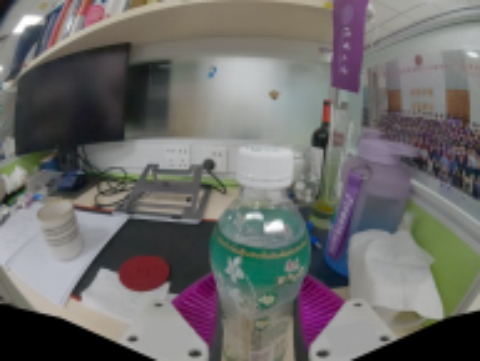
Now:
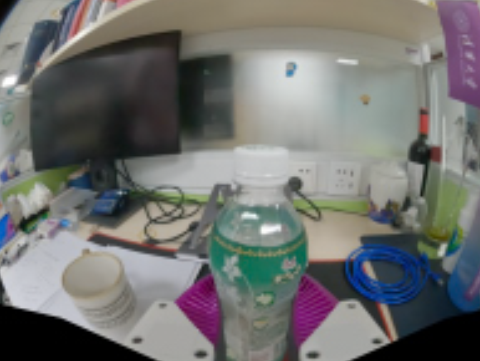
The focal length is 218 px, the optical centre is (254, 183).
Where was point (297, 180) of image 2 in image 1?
[210, 162]
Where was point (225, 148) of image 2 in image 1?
[160, 135]
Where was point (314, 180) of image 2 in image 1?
[225, 162]
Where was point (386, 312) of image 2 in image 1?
hidden
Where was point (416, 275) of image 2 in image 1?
hidden
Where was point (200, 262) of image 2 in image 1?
[126, 217]
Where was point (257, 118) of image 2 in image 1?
[184, 111]
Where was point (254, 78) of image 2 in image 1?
[184, 79]
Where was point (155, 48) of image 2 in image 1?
[111, 56]
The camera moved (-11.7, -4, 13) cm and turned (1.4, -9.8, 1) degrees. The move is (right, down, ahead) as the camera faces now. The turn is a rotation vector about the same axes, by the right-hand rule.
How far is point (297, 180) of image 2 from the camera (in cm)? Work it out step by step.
In image 1: (210, 162)
Lens distortion: small
Without the rotation = (210, 162) rotated by (-1.4, 9.8, -1) degrees = (248, 168)
Parallax in x = 248 - 297 = -49 px
Pixels from centre = 248 - 254 = -6 px
Depth = (focal length * move right - pixels from centre * move ahead) / parallax = (218 * (-11.7) - (-6) * 13) / (-49) = (-2550.6 - (-78)) / (-49) = -2472.6 / (-49) = 50.5 cm
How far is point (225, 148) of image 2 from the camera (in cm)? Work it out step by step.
In image 1: (160, 135)
Lens distortion: too large to triangulate
Depth ≈ 55.6 cm
